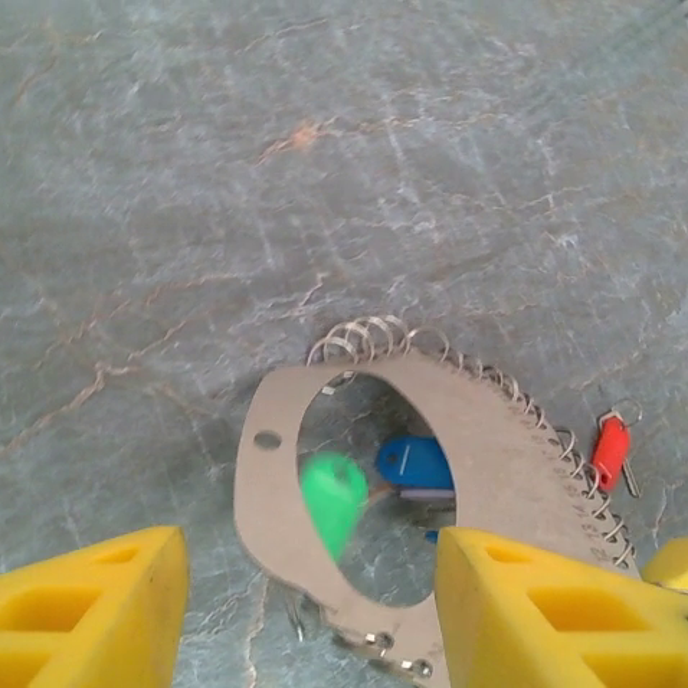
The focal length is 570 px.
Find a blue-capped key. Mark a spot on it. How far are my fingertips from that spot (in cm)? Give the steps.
Where the fingertips would meet: at (311, 553), depth ~ 9.4 cm
Blue-capped key: at (412, 461), depth ~ 23.2 cm
Ahead = object depth - fingertip depth = 23.2 - 9.4 = 13.8 cm
Right of the fingertips ~ 4.3 cm
Down from the fingertips ~ 1.3 cm
Total distance = sqrt(ahead**2 + right**2 + down**2) = sqrt(13.8**2 + 4.3**2 + 1.3**2) = 14.5 cm
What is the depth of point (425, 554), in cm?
24.7
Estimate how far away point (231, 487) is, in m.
0.209
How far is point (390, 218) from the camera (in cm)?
29.2
